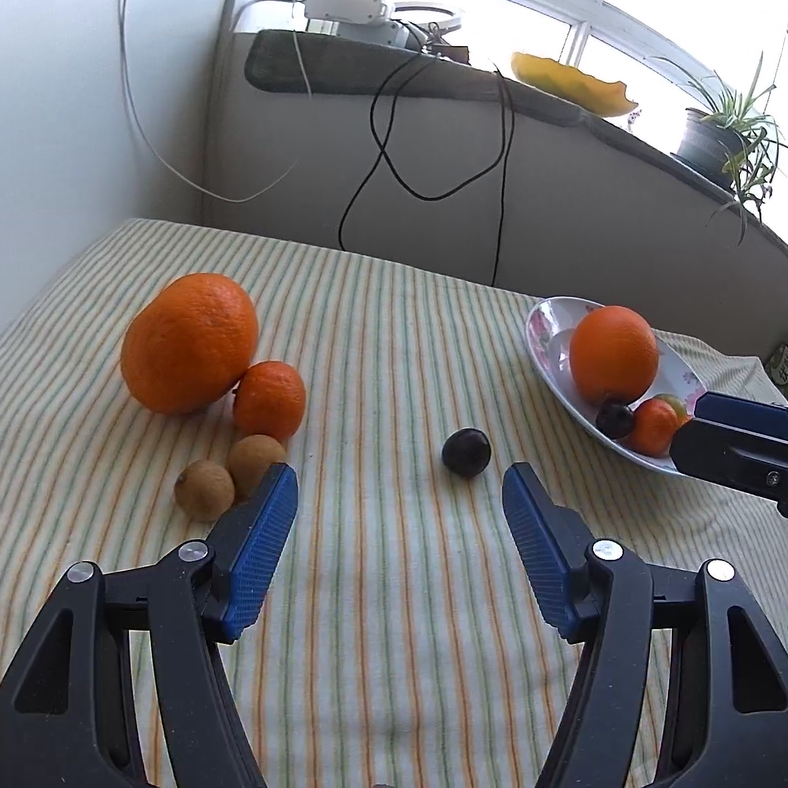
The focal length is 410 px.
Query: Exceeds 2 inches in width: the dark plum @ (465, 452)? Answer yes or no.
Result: no
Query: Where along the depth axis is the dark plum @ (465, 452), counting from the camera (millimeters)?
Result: 195
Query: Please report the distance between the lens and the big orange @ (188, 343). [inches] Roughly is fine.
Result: 6
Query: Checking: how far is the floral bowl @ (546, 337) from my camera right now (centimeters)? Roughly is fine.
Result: 28
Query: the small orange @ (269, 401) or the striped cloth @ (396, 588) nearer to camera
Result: striped cloth
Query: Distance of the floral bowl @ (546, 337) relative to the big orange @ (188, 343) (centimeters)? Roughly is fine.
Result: 23
